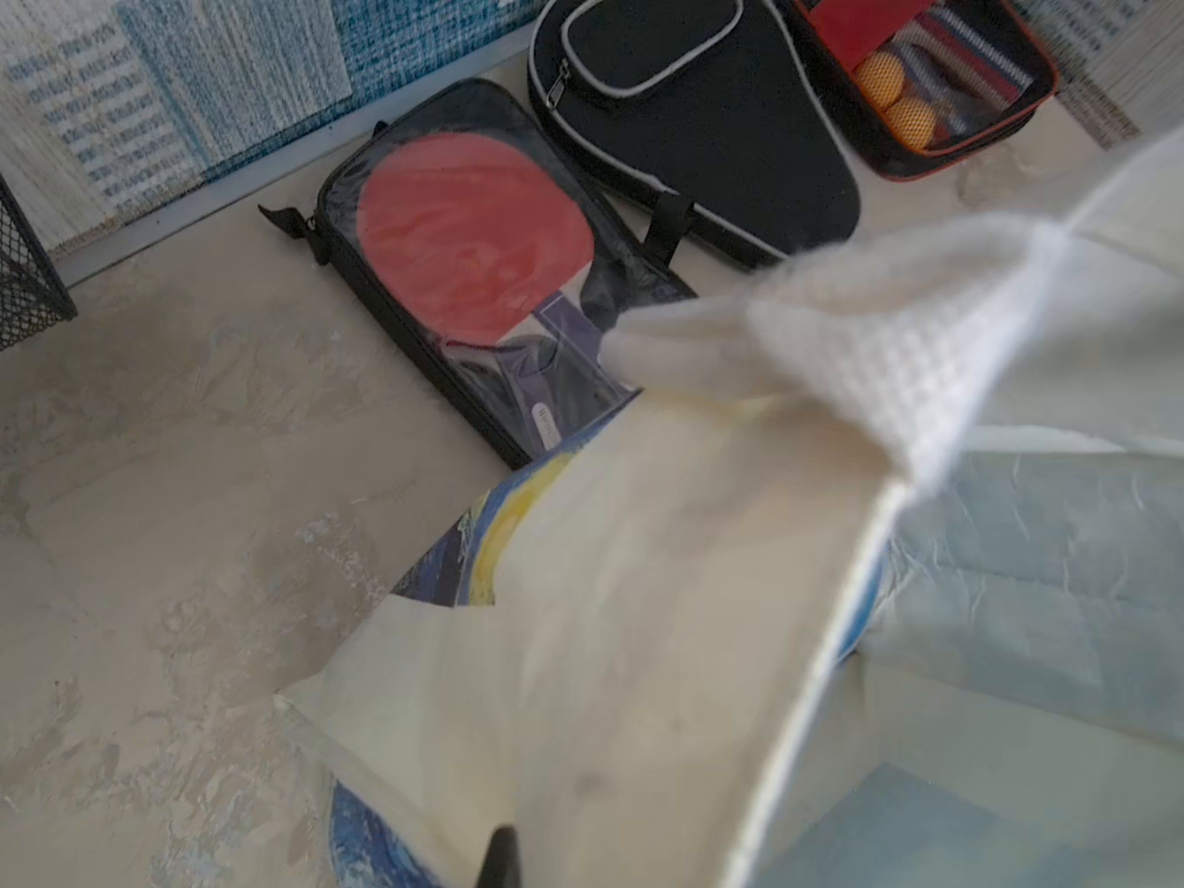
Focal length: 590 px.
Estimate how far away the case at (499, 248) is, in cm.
42.1
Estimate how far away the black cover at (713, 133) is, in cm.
43.8
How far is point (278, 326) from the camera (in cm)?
40.8
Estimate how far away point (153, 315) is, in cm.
40.2
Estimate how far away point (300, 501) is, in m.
0.38
